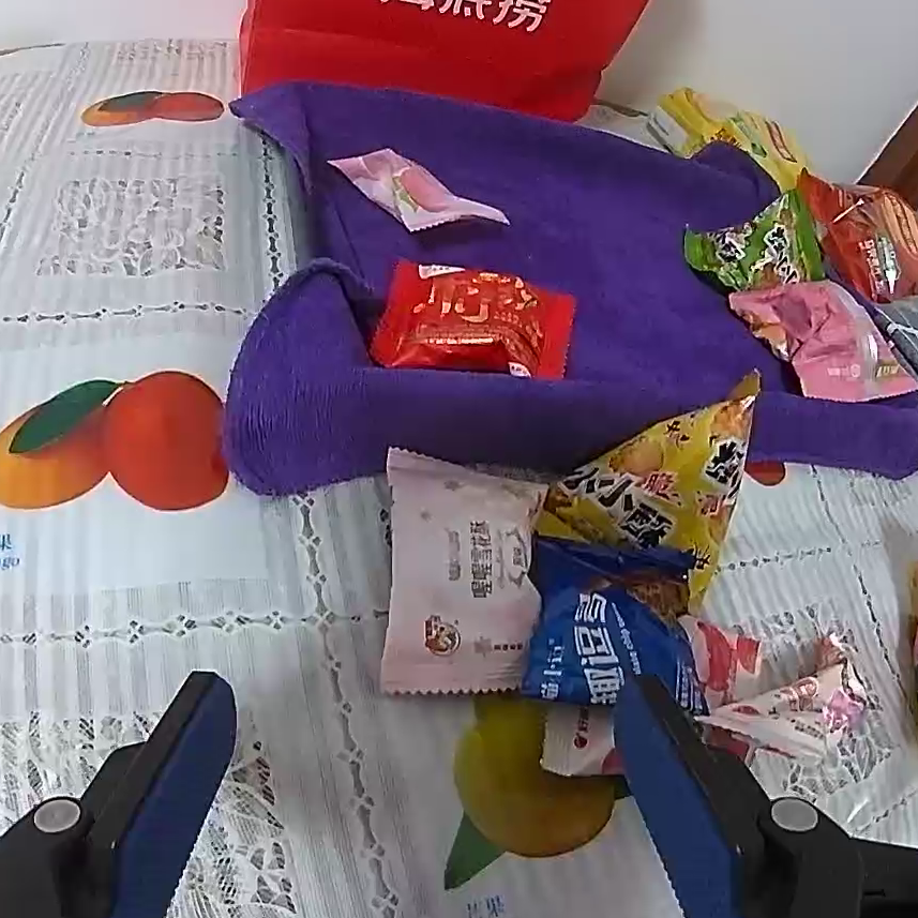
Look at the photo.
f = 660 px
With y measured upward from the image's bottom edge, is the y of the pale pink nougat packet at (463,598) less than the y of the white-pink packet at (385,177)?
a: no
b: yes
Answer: b
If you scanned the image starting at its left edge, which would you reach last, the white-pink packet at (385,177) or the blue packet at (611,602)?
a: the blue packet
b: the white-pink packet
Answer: a
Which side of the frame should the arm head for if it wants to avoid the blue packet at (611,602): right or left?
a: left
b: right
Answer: a
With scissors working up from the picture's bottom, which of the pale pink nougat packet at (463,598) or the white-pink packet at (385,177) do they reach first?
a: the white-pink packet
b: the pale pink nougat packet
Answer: b
